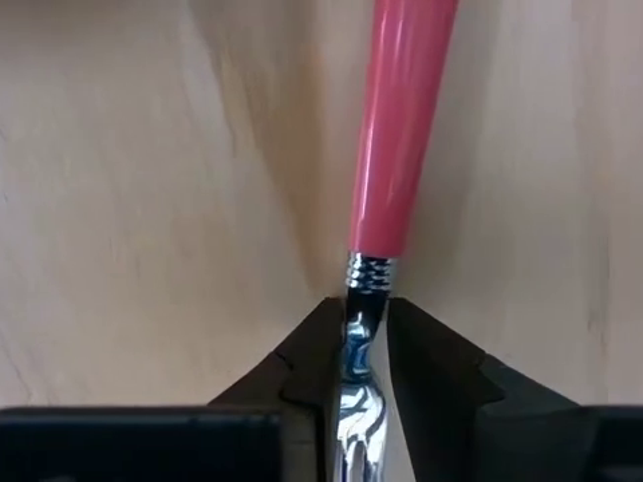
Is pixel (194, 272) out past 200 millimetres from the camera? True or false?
false
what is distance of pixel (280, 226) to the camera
10.6 centimetres, roughly.
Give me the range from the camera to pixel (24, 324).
Roughly 10.8 centimetres from the viewpoint.
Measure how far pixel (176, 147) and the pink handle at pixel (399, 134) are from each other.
5.0 centimetres or so.
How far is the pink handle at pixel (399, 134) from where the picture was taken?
Estimated at 9.0 centimetres.
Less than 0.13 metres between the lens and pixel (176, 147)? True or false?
true
